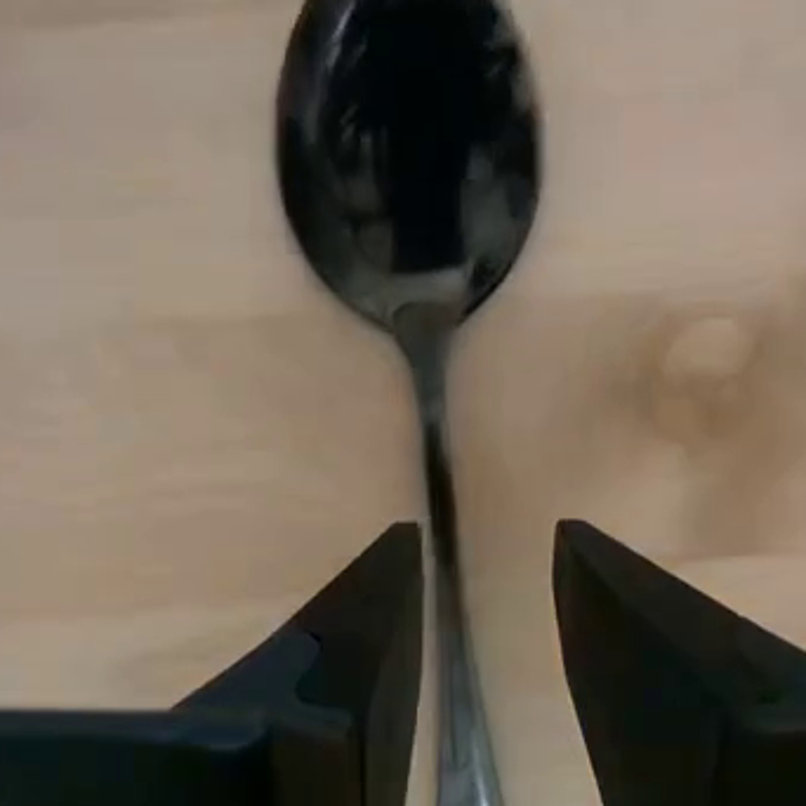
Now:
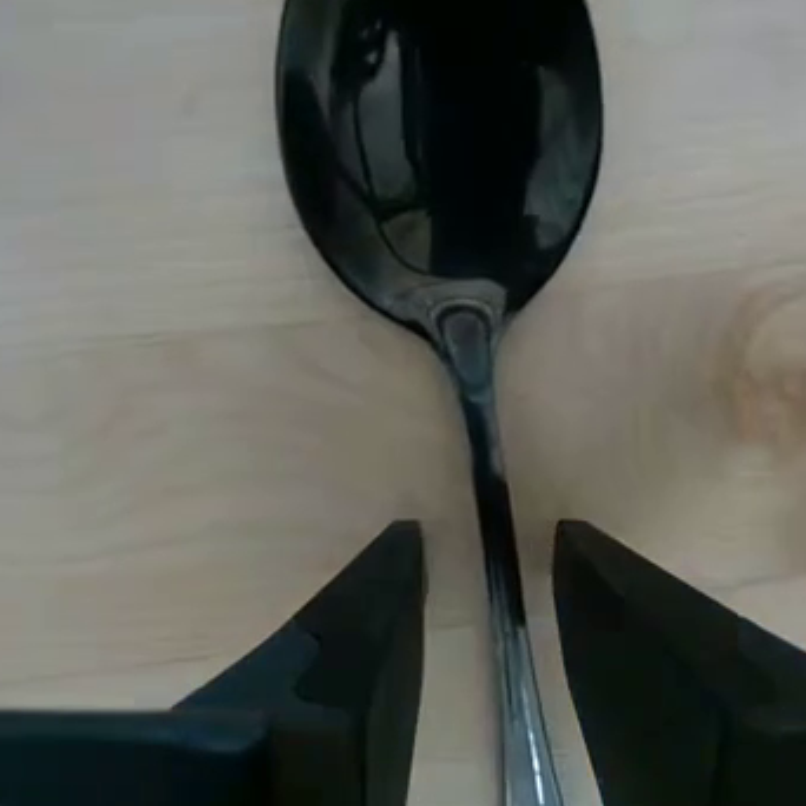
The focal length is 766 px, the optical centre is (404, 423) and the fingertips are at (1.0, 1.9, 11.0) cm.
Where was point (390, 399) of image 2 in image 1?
[355, 384]
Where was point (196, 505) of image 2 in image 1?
[194, 474]
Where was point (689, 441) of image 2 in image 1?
[611, 436]
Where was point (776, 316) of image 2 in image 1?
[689, 333]
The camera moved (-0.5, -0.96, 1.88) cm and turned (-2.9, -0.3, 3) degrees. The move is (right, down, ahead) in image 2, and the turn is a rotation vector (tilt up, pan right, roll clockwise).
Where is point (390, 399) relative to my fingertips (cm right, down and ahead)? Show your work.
Match in image 1: (355, 384)
Lens distortion: small
With the camera's turn undone = (355, 384) rotated by (2.9, 0.3, -3) degrees = (356, 348)
Parallax in y = 348 - 399 = -51 px
Pixels from centre = 348 - 423 = -75 px
Depth = (focal length * move down - pixels from centre * move ahead) / parallax = (766 * (-0.96) - (-75) * 1.88) / (-51) = (-735.36 - (-141)) / (-51) = -594.36 / (-51) = 11.7 cm
Right of the camera = (x - centre x) * depth / focal length = (390 - 404) * 11.7 / 766 = -0.2 cm
Down from the camera = (y - centre y) * depth / focal length = (399 - 423) * 11.7 / 766 = -0.4 cm
Offset = (right, down, depth) - fingertips = (-0.2, -0.4, 11.7) - (1.0, 1.9, 11.0) = (-1.2, -2.3, 0.7) cm
Is that point where the fingertips would close? no
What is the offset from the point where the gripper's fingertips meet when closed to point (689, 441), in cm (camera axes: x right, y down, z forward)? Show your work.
Match in image 1: (611, 436)
Lens distortion: small
With the camera's turn undone = (611, 436) rotated by (2.9, 0.3, -3) degrees = (615, 386)
Parallax in x = 615 - 689 = -74 px
Pixels from centre = 615 - 404 = 211 px
Depth = (focal length * move right - pixels from centre * move ahead) / parallax = (766 * (-0.5) - 211 * 1.88) / (-74) = (-383 - 396.68) / (-74) = -779.68 / (-74) = 10.5 cm
Right of the camera = (x - centre x) * depth / focal length = (689 - 404) * 10.5 / 766 = 3.9 cm
Down from the camera = (y - centre y) * depth / focal length = (441 - 423) * 10.5 / 766 = 0.2 cm
Offset = (right, down, depth) - fingertips = (3.9, 0.2, 10.5) - (1.0, 1.9, 11.0) = (2.9, -1.7, -0.5) cm
Is that point where the fingertips would close? maybe
